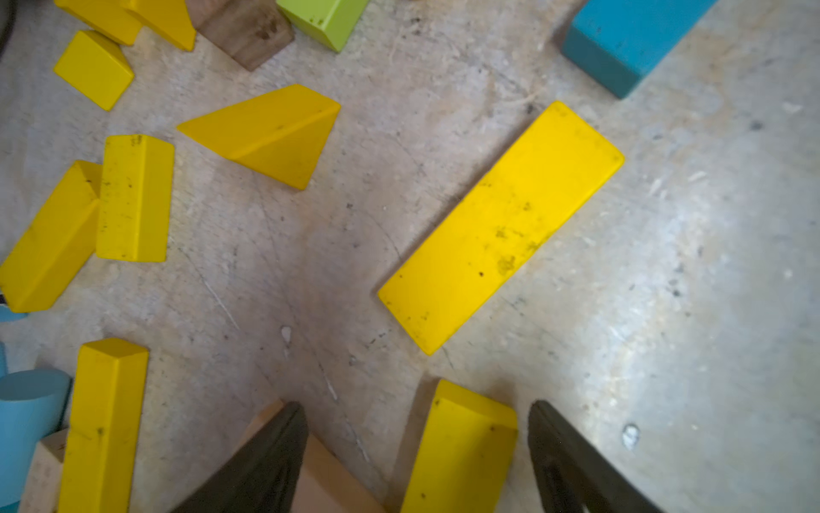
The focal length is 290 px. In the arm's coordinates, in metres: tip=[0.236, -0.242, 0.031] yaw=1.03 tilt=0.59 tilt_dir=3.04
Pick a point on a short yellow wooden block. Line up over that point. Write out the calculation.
Short yellow wooden block: at (465, 445)
Spot straight below the gripper: (429, 389)
Offset right in the picture ≈ 0.015 m
Offset up in the picture ≈ -0.012 m
Picture right, in the arm's axes = (cos(yaw), sin(yaw)) = (cos(1.03), sin(1.03)) = (0.515, 0.857)
Picture up, in the arm's axes = (-sin(yaw), cos(yaw)) = (-0.857, 0.515)
Move = offset right · picture right + offset up · picture up = 0.015 · (0.515, 0.857) + (-0.012) · (-0.857, 0.515) = (0.018, 0.007) m
Target = tip + move = (0.236, -0.242) + (0.018, 0.007) = (0.254, -0.235) m
Distance to move = √(0.018² + 0.007²) = 0.019 m
Already lined up (within 0.02 m)? 0.019 < 0.02, so yes
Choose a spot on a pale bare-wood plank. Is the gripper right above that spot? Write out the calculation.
Pale bare-wood plank: at (319, 471)
Spot straight below the gripper: (429, 389)
Offset right in the picture ≈ -0.044 m
Offset up in the picture ≈ -0.032 m
Picture right, in the arm's axes = (cos(yaw), sin(yaw)) = (cos(1.03), sin(1.03)) = (0.515, 0.857)
Picture up, in the arm's axes = (-sin(yaw), cos(yaw)) = (-0.857, 0.515)
Move = offset right · picture right + offset up · picture up = -0.044 · (0.515, 0.857) + (-0.032) · (-0.857, 0.515) = (0.005, -0.054) m
Target = tip + move = (0.236, -0.242) + (0.005, -0.054) = (0.241, -0.296) m
Distance to move = √(0.005² + (-0.054)²) = 0.054 m
Lined up (within 0.02 m)? 0.054 ≥ 0.02, so no
